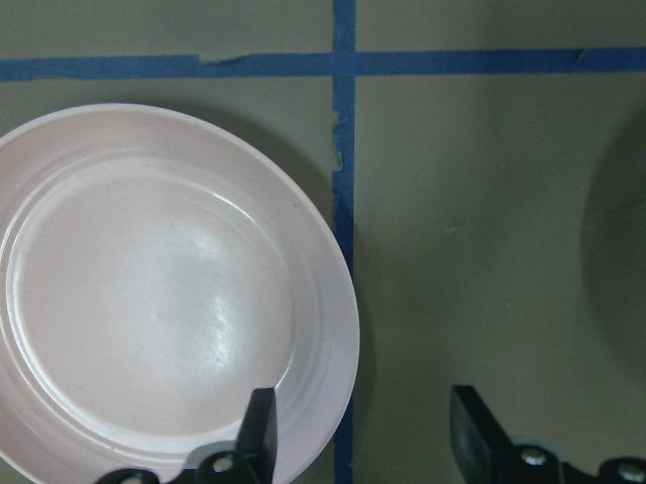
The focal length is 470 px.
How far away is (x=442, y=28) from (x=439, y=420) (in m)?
0.19

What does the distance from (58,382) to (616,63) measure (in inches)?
12.25

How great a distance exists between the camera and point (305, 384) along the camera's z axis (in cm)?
23.9

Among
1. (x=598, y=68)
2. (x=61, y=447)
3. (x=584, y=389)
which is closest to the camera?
(x=598, y=68)

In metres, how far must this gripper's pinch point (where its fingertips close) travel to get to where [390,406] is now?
0.09

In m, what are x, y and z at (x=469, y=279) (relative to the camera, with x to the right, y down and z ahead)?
(0.069, 0.017, 0.224)

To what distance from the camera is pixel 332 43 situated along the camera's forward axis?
204 millimetres

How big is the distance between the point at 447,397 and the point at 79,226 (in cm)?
20.2

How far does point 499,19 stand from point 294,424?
0.697 ft

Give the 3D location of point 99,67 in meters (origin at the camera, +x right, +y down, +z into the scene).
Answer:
(-0.103, -0.080, 0.212)

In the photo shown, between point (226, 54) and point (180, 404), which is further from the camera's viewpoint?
point (180, 404)

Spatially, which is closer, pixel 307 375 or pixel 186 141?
pixel 186 141

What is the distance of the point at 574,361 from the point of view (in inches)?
9.06

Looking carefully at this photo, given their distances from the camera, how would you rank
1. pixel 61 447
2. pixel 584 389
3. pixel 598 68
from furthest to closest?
1. pixel 61 447
2. pixel 584 389
3. pixel 598 68

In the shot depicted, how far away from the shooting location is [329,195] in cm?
21.9

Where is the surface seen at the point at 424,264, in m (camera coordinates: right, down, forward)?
(0.047, 0.010, 0.224)

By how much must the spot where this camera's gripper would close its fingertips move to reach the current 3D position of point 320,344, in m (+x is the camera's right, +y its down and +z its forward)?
(-0.015, -0.008, 0.072)

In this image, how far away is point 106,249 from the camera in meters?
0.23

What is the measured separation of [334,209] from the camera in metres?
0.22

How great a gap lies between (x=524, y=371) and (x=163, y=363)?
0.601 ft

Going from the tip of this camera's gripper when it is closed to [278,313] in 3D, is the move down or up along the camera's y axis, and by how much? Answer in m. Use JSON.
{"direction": "up", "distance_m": 0.023}

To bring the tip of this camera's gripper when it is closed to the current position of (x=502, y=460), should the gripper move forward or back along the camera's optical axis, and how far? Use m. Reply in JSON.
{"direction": "back", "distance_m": 0.048}

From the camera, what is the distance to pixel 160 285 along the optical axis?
0.23 meters

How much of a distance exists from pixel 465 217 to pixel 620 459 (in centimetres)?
12.7

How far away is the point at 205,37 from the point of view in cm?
20.7

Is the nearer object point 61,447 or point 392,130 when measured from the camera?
point 392,130

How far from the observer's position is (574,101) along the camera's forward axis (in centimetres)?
20.3
